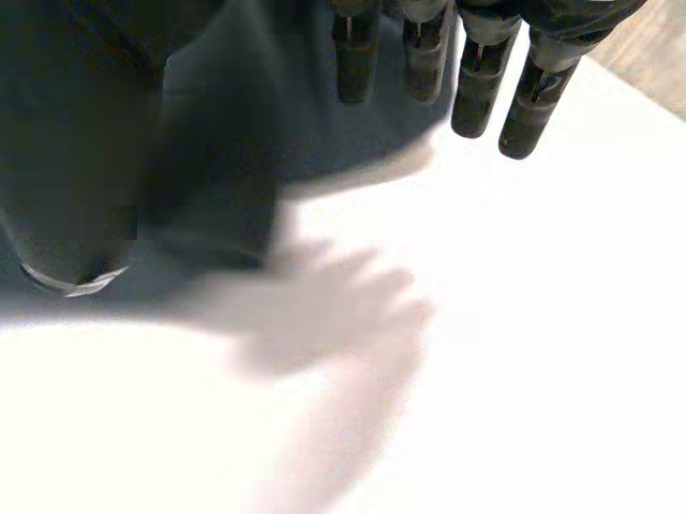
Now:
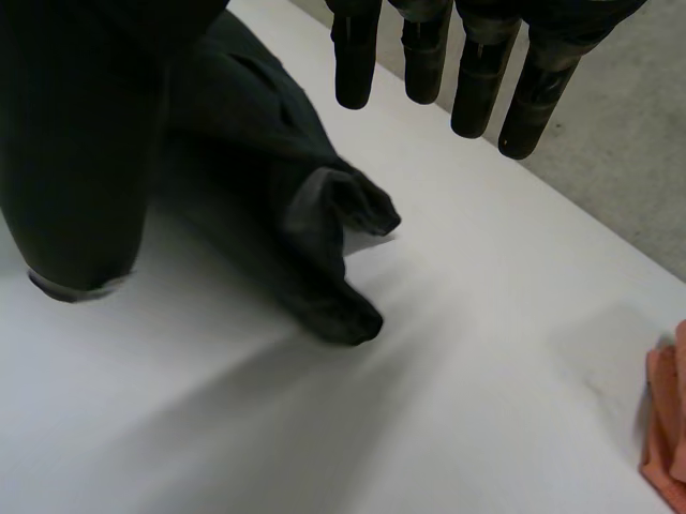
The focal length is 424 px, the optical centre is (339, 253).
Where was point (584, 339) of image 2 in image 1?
out of view
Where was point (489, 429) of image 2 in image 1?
out of view
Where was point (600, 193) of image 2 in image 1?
out of view
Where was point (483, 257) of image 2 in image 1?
out of view
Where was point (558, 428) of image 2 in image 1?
out of view
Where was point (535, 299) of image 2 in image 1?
out of view
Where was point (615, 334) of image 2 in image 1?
out of view
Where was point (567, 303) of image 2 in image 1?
out of view
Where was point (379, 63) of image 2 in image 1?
hidden
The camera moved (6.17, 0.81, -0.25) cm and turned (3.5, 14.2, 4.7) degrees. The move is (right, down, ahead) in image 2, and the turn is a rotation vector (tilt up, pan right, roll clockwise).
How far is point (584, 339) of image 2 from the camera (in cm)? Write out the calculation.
In image 1: out of view, so can't triangulate
Depth ≈ 37.6 cm
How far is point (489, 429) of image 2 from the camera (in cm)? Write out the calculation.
In image 1: out of view, so can't triangulate
Depth ≈ 26.2 cm
